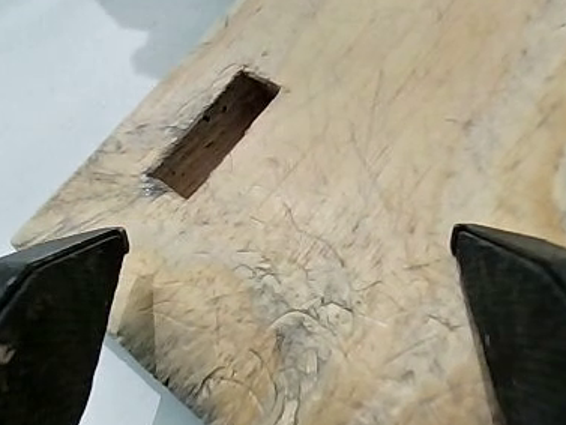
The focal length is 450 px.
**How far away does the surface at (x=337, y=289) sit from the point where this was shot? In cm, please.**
That's 9.7 centimeters.

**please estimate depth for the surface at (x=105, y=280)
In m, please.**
Roughly 0.094 meters from the viewpoint.

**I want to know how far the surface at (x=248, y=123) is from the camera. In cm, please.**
12.4 centimeters or so.

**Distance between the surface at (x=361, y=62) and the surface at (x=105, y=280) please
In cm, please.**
Estimated: 8.2 centimeters.

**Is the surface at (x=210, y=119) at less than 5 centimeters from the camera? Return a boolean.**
false

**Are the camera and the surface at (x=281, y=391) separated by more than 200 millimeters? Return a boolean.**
false

